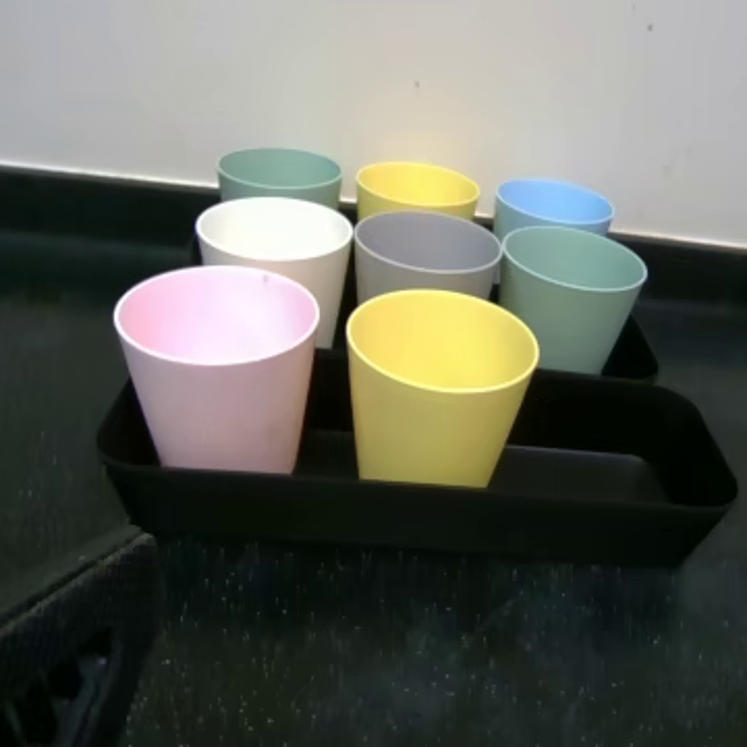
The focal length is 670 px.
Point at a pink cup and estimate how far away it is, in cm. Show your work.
Location: (216, 322)
Endpoints: (208, 468), (219, 265)
Span in pixels = sqrt((219 - 208)**2 + (468 - 265)**2) = 203 px
True span ~ 8.6 cm
Depth = focal length * true span / span in pixels = 670 * 8.6 / 203 = 28.4 cm
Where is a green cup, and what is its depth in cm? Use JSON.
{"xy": [548, 252], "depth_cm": 39.6}
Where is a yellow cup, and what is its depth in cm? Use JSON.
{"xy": [443, 362], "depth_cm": 30.8}
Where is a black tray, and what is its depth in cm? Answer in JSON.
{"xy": [598, 467], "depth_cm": 35.2}
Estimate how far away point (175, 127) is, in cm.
49.9
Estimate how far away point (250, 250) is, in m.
0.358
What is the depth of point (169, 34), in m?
0.466
